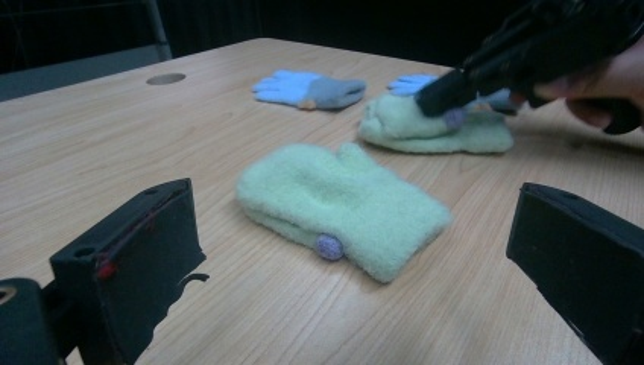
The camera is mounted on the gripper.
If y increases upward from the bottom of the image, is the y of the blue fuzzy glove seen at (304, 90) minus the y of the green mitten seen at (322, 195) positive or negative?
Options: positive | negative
positive
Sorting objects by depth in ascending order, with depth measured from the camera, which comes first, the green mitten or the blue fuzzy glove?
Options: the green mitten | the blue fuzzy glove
the green mitten
